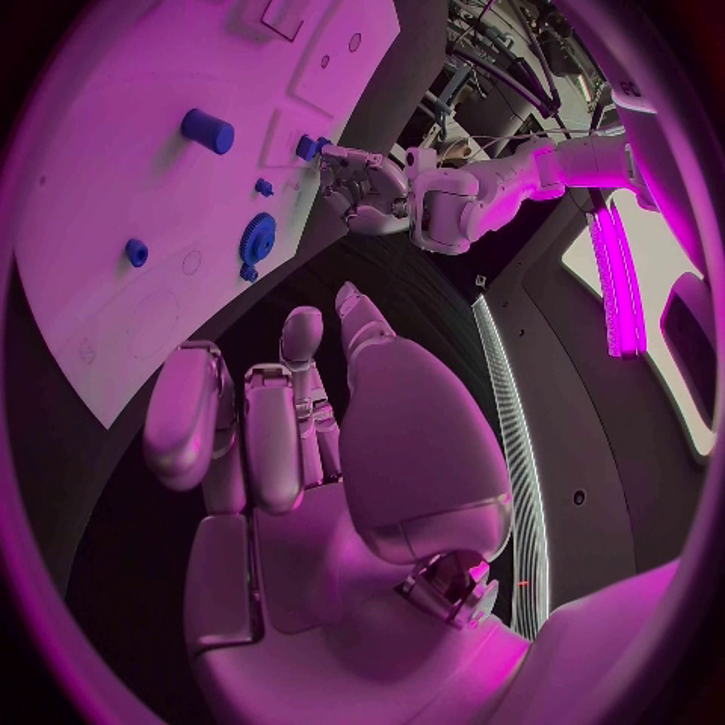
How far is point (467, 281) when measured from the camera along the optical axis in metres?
2.406

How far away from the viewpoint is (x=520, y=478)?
3.584 ft

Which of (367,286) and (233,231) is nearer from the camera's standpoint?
(233,231)

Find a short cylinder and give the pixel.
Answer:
[206,132]

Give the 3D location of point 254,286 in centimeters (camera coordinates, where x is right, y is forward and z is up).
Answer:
(-18.3, 32.6, 11.0)

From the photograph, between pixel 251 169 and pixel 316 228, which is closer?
pixel 251 169

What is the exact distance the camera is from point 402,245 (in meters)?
2.116

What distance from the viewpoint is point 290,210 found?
275 mm

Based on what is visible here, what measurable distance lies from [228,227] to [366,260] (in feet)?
4.619

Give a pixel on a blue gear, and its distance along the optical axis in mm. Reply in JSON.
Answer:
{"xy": [257, 240], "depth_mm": 221}

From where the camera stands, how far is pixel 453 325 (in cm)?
183.3

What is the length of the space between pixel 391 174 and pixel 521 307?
2327mm

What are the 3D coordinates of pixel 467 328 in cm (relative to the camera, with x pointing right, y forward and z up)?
(120.9, 203.0, 30.2)

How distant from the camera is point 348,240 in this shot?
145.8 cm

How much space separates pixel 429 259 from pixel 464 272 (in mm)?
490

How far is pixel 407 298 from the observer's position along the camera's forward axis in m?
1.533

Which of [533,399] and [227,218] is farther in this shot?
[533,399]

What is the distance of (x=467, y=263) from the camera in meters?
2.328

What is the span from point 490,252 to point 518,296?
0.676 m
